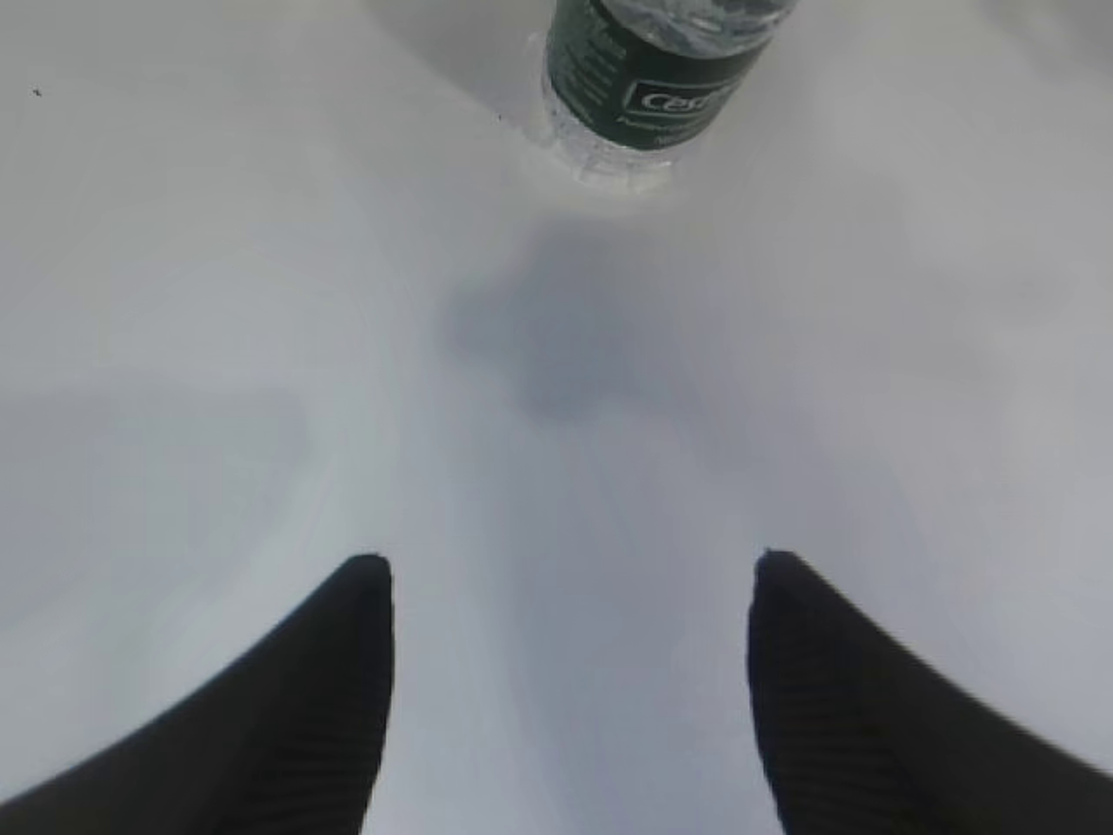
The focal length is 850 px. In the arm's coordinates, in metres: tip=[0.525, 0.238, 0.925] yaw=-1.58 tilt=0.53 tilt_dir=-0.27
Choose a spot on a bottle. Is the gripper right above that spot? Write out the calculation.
Bottle: pixel (639, 73)
Where the gripper would land: (499, 563)
Error right in the picture ~ 0.024 m
Error up in the picture ~ 0.114 m
Picture right, in the arm's axes = (cos(yaw), sin(yaw)) = (cos(-1.58), sin(-1.58)) = (-0.009, -1.000)
Picture up, in the arm's axes = (-sin(yaw), cos(yaw)) = (1.000, -0.009)
Move = error right * picture right + error up * picture up = 0.024 * (-0.009, -1.000) + 0.114 * (1.000, -0.009) = (0.114, -0.025) m
Target = tip + move = (0.525, 0.238) + (0.114, -0.025) = (0.639, 0.213) m
Length of the move = sqrt(0.114**2 + (-0.025)**2) = 0.117 m
Lined up (within 0.02 m)? 0.117 >= 0.02, so no
